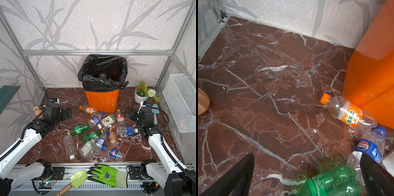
The arm's lateral step to align the jaws with the orange-labelled bottle near (351, 117) is 121 mm to the right.
In the pointing direction, the distance still to close between the jaws and the orange-labelled bottle near (351, 117) is 174 mm.
